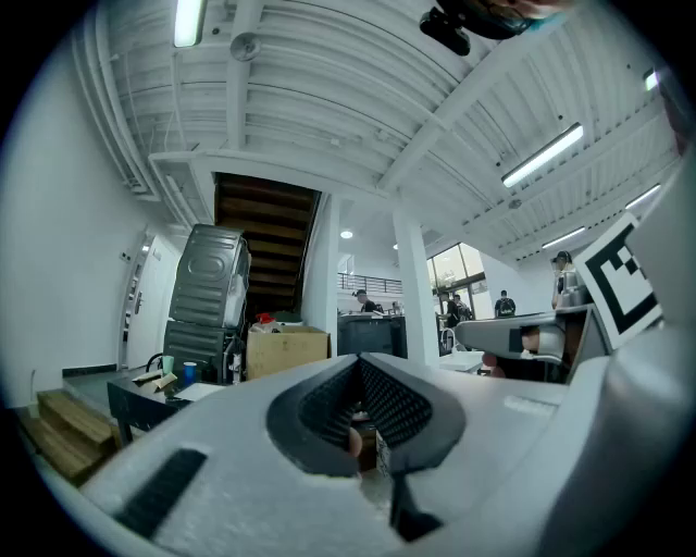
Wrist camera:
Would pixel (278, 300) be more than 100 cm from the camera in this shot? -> Yep
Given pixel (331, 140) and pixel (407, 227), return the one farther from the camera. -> Pixel (407, 227)
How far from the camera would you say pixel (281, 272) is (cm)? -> Approx. 249 cm
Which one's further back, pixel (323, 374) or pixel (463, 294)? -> Pixel (463, 294)
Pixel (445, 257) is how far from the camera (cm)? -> Approx. 642 cm
